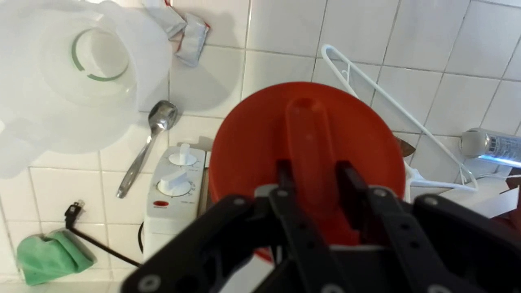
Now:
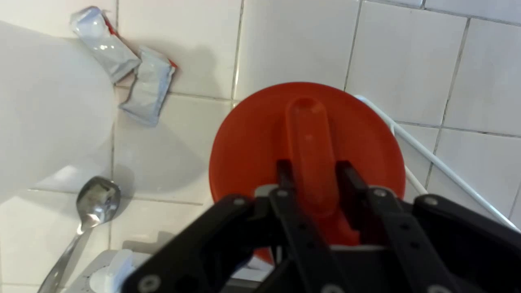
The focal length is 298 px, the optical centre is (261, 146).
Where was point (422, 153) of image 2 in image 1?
[368, 82]
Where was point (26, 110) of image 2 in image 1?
[149, 60]
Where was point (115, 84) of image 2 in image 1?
[170, 39]
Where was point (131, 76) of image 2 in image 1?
[180, 33]
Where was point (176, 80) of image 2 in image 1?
[209, 35]
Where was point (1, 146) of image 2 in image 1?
[146, 79]
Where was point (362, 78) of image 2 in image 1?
[331, 32]
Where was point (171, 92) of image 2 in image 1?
[206, 44]
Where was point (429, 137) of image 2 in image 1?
[373, 71]
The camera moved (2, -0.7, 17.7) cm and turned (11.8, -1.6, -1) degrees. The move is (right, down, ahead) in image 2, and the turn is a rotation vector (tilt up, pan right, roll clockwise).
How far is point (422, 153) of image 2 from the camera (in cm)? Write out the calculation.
In image 1: (368, 82)
Lens distortion: small
With the camera's turn undone = (368, 82) rotated by (-11.8, 1.6, 1) degrees = (376, 146)
Shift in x = 376 - 422 = -46 px
Pixels from centre = 376 - 261 = 115 px
Depth = (focal length × move right - pixels from centre × move ahead) / shift = (298 × 2 - 115 × 17.7) / (-46) = (596 - 2035.5) / (-46) = -1439.5 / (-46) = 31.3 cm
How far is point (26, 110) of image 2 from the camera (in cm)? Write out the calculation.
In image 1: (149, 60)
Lens distortion: small
With the camera's turn undone = (149, 60) rotated by (-11.8, 1.6, 1) degrees = (163, 122)
Shift in x = 163 - 26 = 137 px
Pixels from centre = 163 - 261 = -98 px
Depth = (focal length × move right - pixels from centre × move ahead) / shift = (298 × 2 - (-98) × 17.7) / 137 = (596 - (-1734.6)) / 137 = 2330.6 / 137 = 17.0 cm
